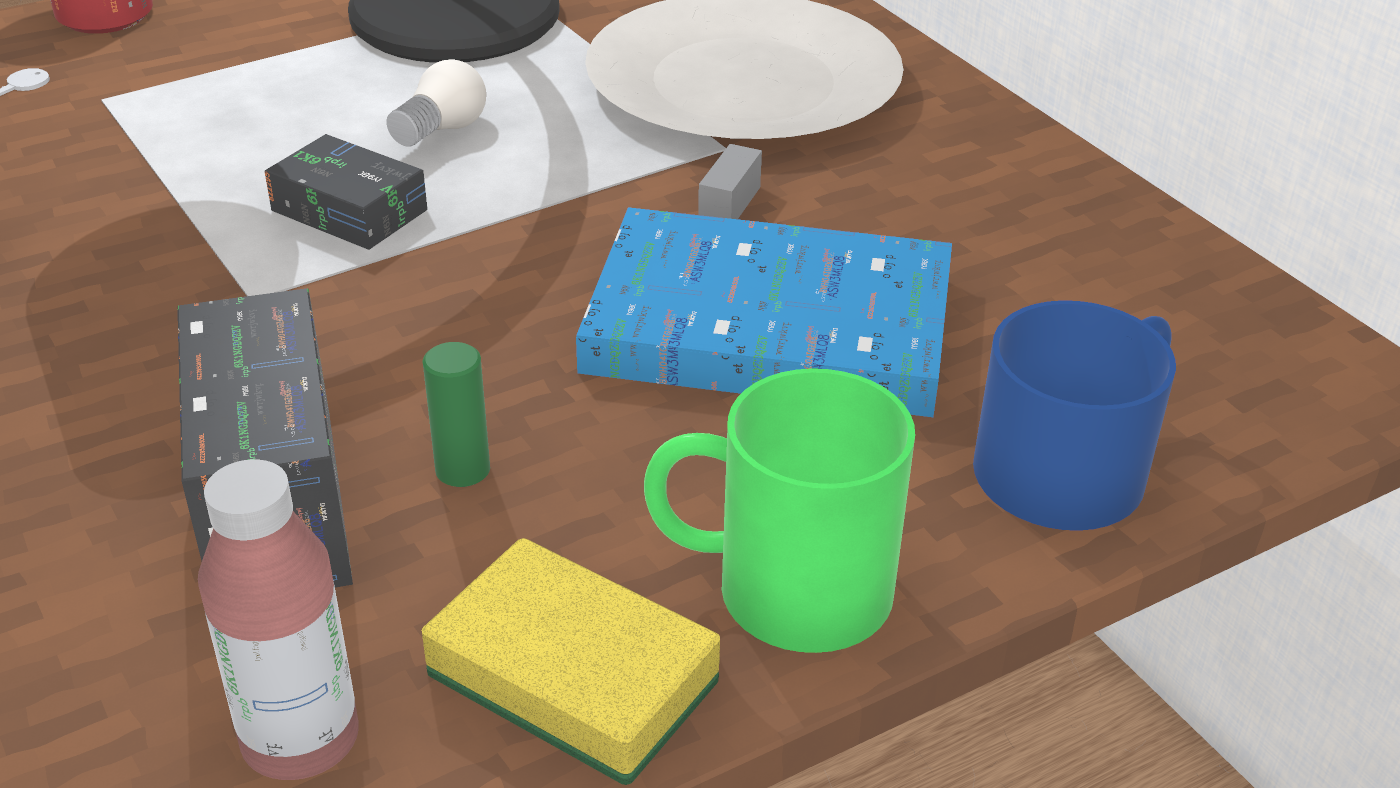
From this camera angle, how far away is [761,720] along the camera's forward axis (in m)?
0.679

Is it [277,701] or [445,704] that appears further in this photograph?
[445,704]

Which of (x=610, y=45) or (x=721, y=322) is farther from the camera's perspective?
(x=610, y=45)

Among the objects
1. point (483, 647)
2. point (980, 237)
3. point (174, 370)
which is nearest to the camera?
point (483, 647)

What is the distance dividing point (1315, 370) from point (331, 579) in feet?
1.824

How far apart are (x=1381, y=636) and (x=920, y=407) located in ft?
1.913

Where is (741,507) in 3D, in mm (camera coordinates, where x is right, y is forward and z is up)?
(18, 680, -48)

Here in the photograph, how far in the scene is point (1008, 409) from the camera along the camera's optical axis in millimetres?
754

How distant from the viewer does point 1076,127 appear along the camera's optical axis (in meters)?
1.345

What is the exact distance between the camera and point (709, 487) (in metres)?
0.795

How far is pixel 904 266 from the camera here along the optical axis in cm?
90.7

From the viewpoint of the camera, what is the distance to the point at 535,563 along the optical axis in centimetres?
70.9

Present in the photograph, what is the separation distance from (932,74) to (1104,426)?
18.91 inches

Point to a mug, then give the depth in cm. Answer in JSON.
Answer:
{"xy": [1066, 441], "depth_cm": 74.1}

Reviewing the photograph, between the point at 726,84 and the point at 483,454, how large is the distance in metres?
0.432

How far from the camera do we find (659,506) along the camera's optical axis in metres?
0.715

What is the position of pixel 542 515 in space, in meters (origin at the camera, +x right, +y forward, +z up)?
(-0.077, 0.777, -0.059)

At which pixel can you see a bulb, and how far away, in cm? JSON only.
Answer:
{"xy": [439, 102], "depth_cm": 103.2}

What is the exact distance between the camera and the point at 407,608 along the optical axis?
727 millimetres
